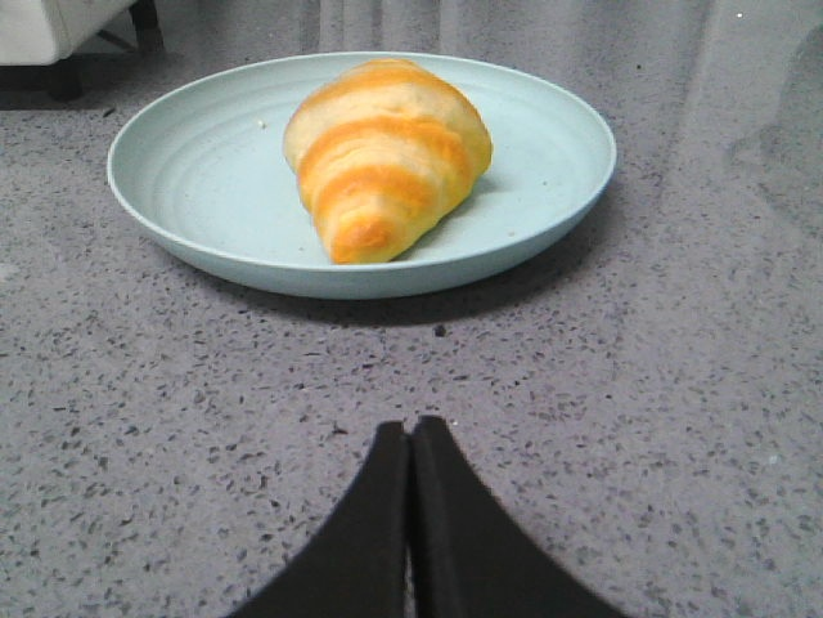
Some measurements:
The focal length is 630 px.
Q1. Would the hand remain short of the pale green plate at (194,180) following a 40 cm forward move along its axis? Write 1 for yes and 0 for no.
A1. 0

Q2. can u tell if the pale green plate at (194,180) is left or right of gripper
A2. Hmm, left.

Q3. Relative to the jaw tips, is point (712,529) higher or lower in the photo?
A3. In the photo, point (712,529) appears lower than the jaw tips.

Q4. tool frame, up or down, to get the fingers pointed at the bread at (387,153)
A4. In gripper coordinates, the vertical direction toward the bread at (387,153) is up.

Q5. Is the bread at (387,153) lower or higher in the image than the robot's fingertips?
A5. In the image, the bread at (387,153) appears higher than the robot's fingertips.

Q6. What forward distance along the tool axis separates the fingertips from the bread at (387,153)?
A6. About 132 mm.

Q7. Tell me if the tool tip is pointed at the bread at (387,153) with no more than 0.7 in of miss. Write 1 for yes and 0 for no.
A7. 0

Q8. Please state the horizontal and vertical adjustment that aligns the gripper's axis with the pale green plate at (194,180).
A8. It's 95 mm left and 20 mm up in the gripper's frame.

